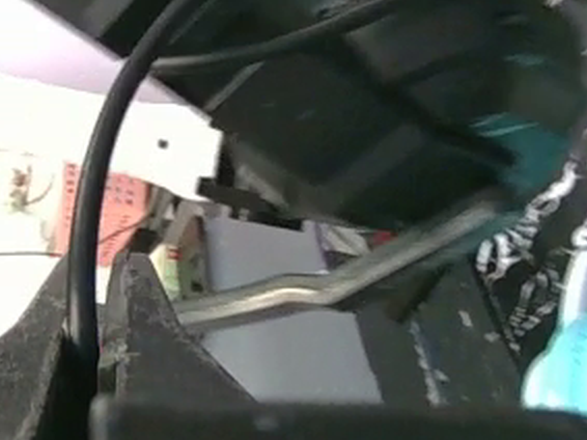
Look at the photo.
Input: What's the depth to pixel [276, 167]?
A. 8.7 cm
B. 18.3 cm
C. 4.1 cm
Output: B. 18.3 cm
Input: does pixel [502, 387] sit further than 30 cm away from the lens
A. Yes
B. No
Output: A. Yes
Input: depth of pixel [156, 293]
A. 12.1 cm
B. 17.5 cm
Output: A. 12.1 cm
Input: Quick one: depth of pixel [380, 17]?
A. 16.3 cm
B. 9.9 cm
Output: A. 16.3 cm
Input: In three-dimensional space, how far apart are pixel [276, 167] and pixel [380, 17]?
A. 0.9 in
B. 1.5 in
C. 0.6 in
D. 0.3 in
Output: B. 1.5 in
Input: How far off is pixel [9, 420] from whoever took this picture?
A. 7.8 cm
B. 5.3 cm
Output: A. 7.8 cm
